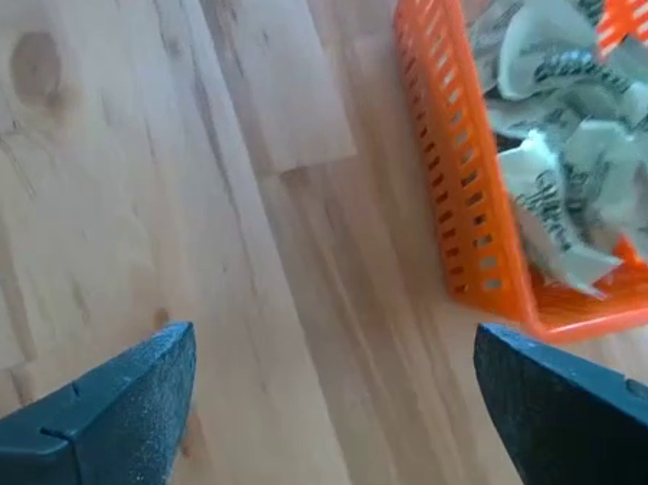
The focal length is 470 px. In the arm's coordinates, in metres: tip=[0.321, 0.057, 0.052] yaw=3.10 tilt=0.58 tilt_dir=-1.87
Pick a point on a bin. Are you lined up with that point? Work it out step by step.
Bin: at (475, 187)
Where the gripper would land: (295, 346)
Gap right in the picture ≈ 0.051 m
Gap up in the picture ≈ 0.049 m
Picture right, in the arm's axes = (cos(yaw), sin(yaw)) = (cos(3.10), sin(3.10)) = (-0.999, 0.042)
Picture up, in the arm's axes = (-sin(yaw), cos(yaw)) = (-0.042, -0.999)
Move = gap right × picture right + gap up × picture up = 0.051 × (-0.999, 0.042) + 0.049 × (-0.042, -0.999) = (-0.053, -0.047) m
Goal = tip + move = (0.321, 0.057) + (-0.053, -0.047) = (0.268, 0.010) m
Distance to move = √((-0.053)² + (-0.047)²) = 0.071 m
Lined up (within 0.02 m)? 0.071 ≥ 0.02, so no
